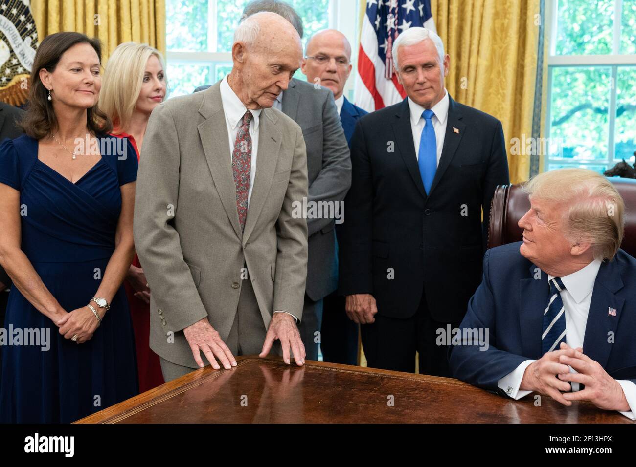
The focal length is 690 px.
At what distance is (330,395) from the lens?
1763 millimetres

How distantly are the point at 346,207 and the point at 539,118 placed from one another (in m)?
2.48

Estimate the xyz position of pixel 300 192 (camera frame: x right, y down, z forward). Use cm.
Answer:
(-6, -14, 240)

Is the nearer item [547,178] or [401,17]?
[547,178]

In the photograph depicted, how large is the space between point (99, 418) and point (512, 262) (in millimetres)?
1293

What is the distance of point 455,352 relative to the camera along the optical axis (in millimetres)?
2086

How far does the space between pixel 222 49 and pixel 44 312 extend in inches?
141

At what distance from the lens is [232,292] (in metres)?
2.25

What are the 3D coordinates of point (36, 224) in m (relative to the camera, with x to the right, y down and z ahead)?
(-1.04, -0.03, 2.54)

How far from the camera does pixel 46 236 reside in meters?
2.56

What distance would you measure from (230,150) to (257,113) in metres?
0.17

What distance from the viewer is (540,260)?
6.71 ft

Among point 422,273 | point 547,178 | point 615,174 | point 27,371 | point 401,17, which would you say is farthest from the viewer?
point 401,17

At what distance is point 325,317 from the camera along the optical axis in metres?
3.63

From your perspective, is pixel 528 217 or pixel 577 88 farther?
pixel 577 88

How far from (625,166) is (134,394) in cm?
314

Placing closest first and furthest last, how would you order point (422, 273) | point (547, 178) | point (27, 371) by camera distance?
1. point (547, 178)
2. point (27, 371)
3. point (422, 273)

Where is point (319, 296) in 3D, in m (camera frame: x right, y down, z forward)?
(0.01, 0.28, 3.08)

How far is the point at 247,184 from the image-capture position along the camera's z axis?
2268 mm

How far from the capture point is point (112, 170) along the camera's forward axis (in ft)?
8.68

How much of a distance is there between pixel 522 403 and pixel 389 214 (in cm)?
142

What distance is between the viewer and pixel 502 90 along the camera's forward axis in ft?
16.2

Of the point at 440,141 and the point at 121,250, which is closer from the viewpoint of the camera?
the point at 121,250
